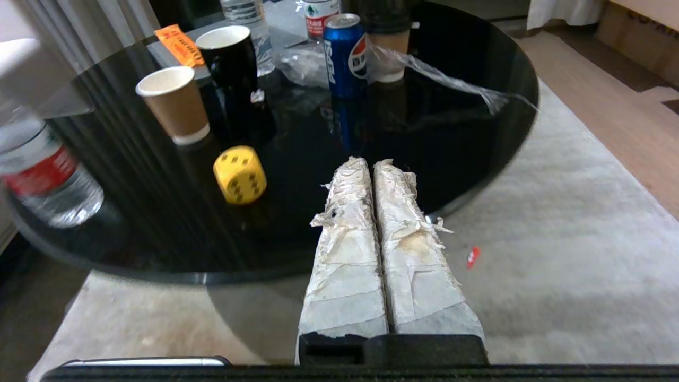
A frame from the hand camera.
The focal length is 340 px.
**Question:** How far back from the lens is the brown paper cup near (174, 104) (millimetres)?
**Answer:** 478

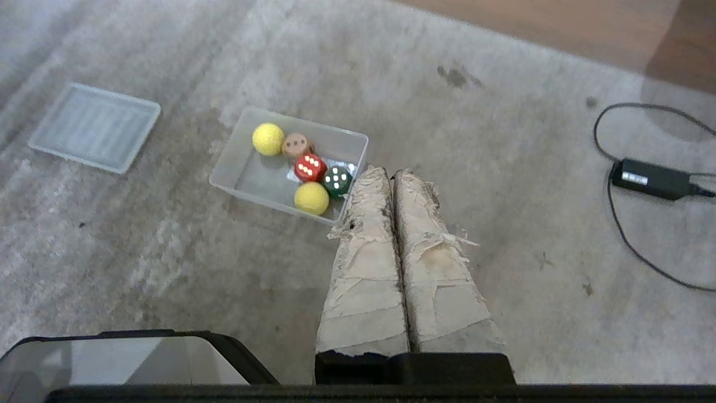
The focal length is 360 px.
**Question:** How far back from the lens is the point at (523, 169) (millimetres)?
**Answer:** 704

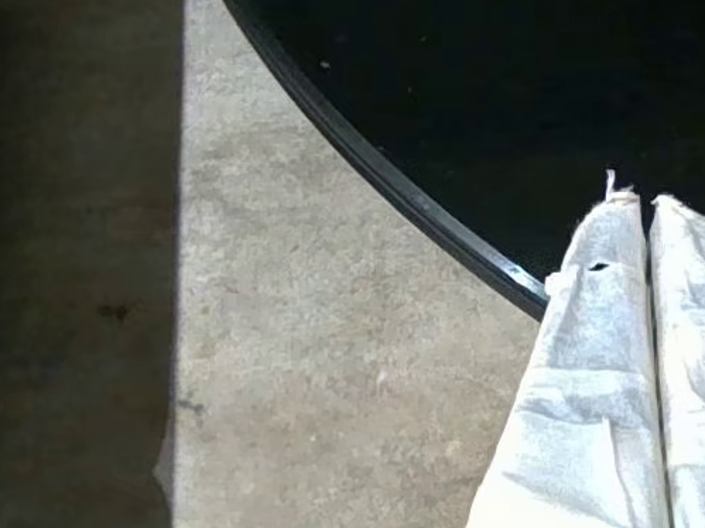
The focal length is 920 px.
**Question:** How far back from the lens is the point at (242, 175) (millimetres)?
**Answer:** 845

